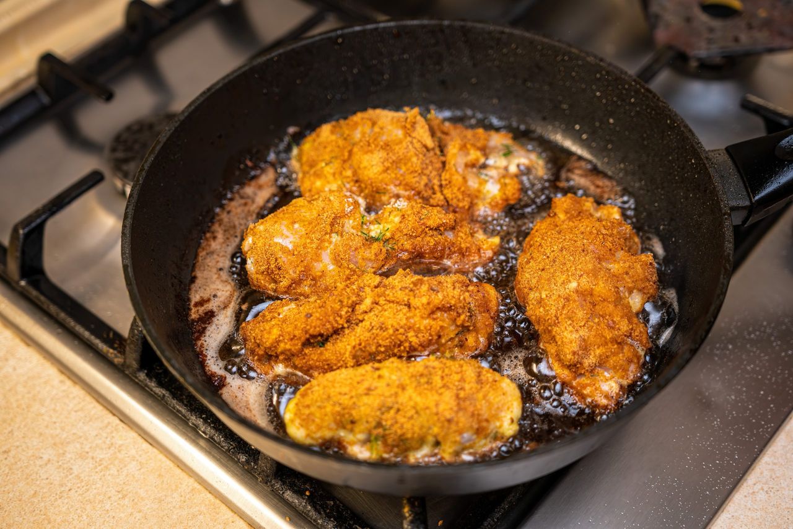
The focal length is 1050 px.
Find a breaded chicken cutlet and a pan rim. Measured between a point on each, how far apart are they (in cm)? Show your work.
Breaded chicken cutlet: pixel (373, 323), depth ≈ 48.5 cm
Pan rim: pixel (378, 466), depth ≈ 41.5 cm
Difference across the image ≈ 5.3 cm
Depth difference = 48.5 - 41.5 = 7.0 cm
Distance = √(difference across the image² + depth difference²) = √(5.3² + 7.0²) = 8.8 cm
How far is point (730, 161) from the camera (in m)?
0.50
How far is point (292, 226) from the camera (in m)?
0.52
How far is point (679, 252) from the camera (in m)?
0.54
